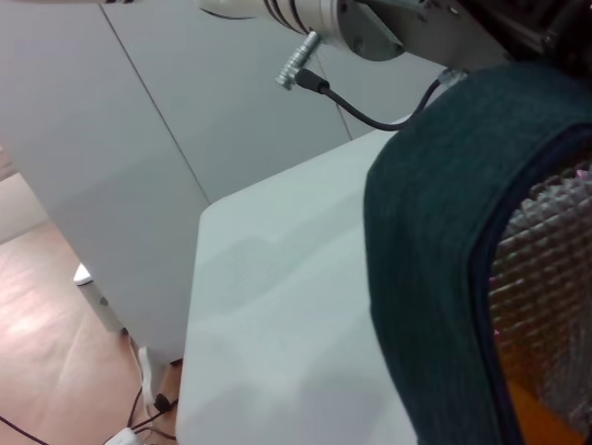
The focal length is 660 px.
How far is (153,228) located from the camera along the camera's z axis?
1600mm

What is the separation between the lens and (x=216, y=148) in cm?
149.5

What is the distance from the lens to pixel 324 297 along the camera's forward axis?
0.496 meters

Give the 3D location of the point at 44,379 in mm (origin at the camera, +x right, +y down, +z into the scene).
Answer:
(-845, 528, 2242)

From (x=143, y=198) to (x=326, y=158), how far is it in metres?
0.907

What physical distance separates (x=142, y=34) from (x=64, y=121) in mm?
269

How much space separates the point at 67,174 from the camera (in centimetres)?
153.7

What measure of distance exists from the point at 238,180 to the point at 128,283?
0.418m

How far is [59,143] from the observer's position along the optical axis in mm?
1500

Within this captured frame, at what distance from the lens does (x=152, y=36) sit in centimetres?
138.9

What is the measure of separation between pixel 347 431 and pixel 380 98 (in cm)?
113.5

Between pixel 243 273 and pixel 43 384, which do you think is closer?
pixel 243 273

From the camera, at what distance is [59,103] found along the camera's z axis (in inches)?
57.38

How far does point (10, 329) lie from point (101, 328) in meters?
0.531

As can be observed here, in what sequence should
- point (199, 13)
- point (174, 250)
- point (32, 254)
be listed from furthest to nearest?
1. point (32, 254)
2. point (174, 250)
3. point (199, 13)

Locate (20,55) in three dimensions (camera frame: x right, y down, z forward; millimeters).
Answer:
(-577, -349, 1412)

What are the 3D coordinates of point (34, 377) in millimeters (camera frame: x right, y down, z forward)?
(-893, 530, 2281)

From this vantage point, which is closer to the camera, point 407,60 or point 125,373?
point 407,60

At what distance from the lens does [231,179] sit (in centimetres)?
152.9

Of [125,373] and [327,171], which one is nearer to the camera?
[327,171]

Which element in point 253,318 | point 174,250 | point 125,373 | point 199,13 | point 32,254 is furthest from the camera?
point 32,254

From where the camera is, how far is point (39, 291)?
9.572 feet

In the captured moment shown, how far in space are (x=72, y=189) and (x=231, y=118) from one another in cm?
41.5
